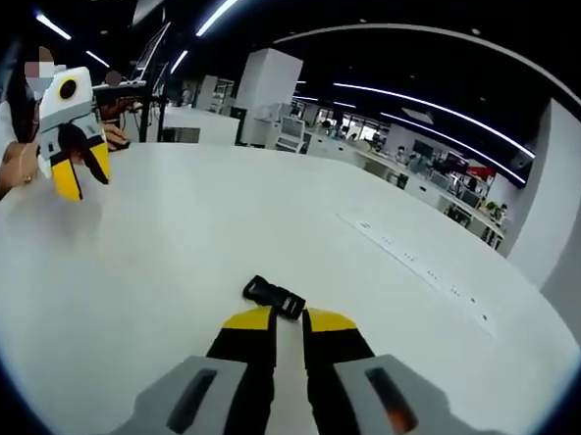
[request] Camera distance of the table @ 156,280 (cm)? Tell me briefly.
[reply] Depth: 12.2 centimetres.
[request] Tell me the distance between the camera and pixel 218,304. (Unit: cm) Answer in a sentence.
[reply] That's 12.5 centimetres.
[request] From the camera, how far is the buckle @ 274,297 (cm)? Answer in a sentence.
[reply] The depth is 13.4 centimetres.
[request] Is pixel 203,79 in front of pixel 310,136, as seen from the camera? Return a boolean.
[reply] false
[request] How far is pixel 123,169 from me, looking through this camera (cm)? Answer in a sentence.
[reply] I'd say 26.5 centimetres.
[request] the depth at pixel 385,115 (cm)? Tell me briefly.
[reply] Looks like 463.8 centimetres.
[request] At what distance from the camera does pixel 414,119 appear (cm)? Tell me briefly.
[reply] Roughly 419.2 centimetres.
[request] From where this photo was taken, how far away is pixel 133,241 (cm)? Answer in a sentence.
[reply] Its depth is about 14.5 centimetres.
